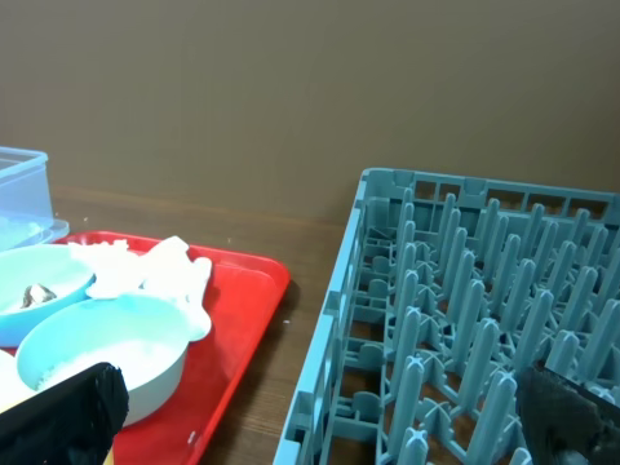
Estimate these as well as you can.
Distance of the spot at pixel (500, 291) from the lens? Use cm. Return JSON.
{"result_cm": 43.7}
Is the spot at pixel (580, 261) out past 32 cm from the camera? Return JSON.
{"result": true}
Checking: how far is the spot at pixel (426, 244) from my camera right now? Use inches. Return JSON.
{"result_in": 21.7}
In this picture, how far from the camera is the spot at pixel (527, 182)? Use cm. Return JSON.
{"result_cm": 55.4}
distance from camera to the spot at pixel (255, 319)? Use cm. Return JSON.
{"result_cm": 41.8}
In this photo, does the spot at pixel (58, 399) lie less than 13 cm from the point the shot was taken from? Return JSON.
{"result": true}
